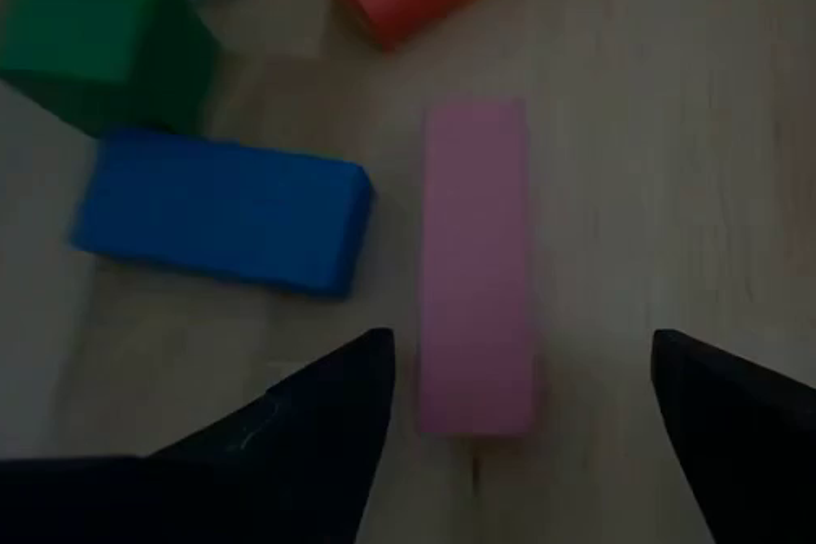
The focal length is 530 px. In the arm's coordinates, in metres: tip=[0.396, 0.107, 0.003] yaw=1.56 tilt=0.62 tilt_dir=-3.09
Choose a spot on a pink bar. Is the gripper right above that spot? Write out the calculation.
Pink bar: pixel (476, 266)
Where the gripper would land: (528, 349)
Offset right in the image ≈ -0.011 m
Offset up in the image ≈ 0.017 m
Image right, in the arm's axes = (cos(yaw), sin(yaw)) = (cos(1.56), sin(1.56)) = (0.011, 1.000)
Image up, in the arm's axes = (-sin(yaw), cos(yaw)) = (-1.000, 0.011)
Move = offset right * image right + offset up * image up = -0.011 * (0.011, 1.000) + 0.017 * (-1.000, 0.011) = (-0.017, -0.011) m
Goal = tip + move = (0.396, 0.107) + (-0.017, -0.011) = (0.379, 0.096) m
Distance to move = sqrt((-0.017)^2 + (-0.011)^2) = 0.02025 m
Lined up (within 0.02 m)? 0.02025 >= 0.02, so no
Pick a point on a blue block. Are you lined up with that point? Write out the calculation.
Blue block: pixel (222, 209)
Where the gripper would land: (528, 349)
Offset right in the image ≈ -0.066 m
Offset up in the image ≈ 0.029 m
Image right, in the arm's axes = (cos(yaw), sin(yaw)) = (cos(1.56), sin(1.56)) = (0.011, 1.000)
Image up, in the arm's axes = (-sin(yaw), cos(yaw)) = (-1.000, 0.011)
Move = offset right * image right + offset up * image up = -0.066 * (0.011, 1.000) + 0.029 * (-1.000, 0.011) = (-0.030, -0.066) m
Goal = tip + move = (0.396, 0.107) + (-0.030, -0.066) = (0.366, 0.041) m
Distance to move = sqrt((-0.030)^2 + (-0.066)^2) = 0.072 m
Lined up (within 0.02 m)? 0.072 >= 0.02, so no
